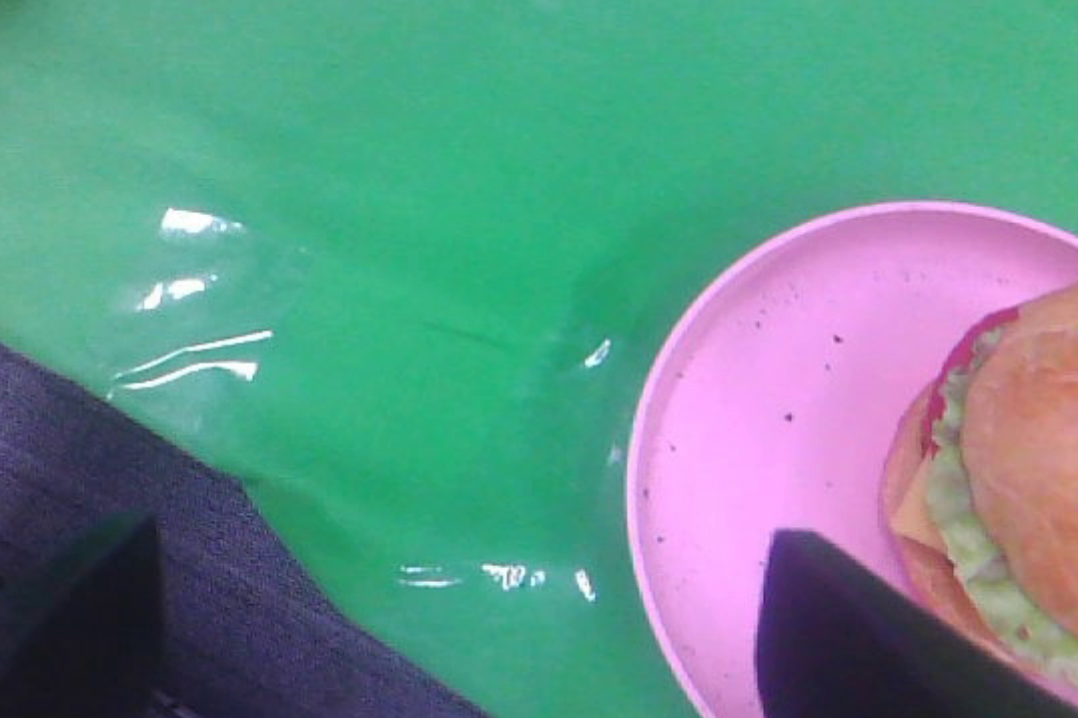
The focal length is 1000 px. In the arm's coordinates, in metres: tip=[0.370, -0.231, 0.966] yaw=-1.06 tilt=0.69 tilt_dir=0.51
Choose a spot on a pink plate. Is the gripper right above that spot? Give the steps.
Pink plate: at (772, 408)
Spot straight below the gripper: (453, 642)
Offset right in the image: about 0.112 m
Offset up in the image: about 0.078 m
Image right, in the arm's axes = (cos(yaw), sin(yaw)) = (cos(-1.06), sin(-1.06)) = (0.489, -0.872)
Image up, in the arm's axes = (-sin(yaw), cos(yaw)) = (0.872, 0.489)
Move = offset right * image right + offset up * image up = 0.112 * (0.489, -0.872) + 0.078 * (0.872, 0.489) = (0.123, -0.060) m
New position = tip + move = (0.370, -0.231) + (0.123, -0.060) = (0.493, -0.291) m
Distance to move = sqrt(0.123^2 + (-0.060)^2) = 0.137 m
Lined up (within 0.02 m)? 0.137 >= 0.02, so no
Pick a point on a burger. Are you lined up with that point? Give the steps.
Burger: at (1032, 488)
Spot straight below the gripper: (453, 642)
Offset right in the image: about 0.150 m
Offset up in the image: about 0.037 m
Image right, in the arm's axes = (cos(yaw), sin(yaw)) = (cos(-1.06), sin(-1.06)) = (0.489, -0.872)
Image up, in the arm's axes = (-sin(yaw), cos(yaw)) = (0.872, 0.489)
Move = offset right * image right + offset up * image up = 0.150 * (0.489, -0.872) + 0.037 * (0.872, 0.489) = (0.106, -0.113) m
New position = tip + move = (0.370, -0.231) + (0.106, -0.113) = (0.476, -0.344) m
Distance to move = sqrt(0.106^2 + (-0.113)^2) = 0.155 m
Lined up (within 0.02 m)? 0.155 >= 0.02, so no
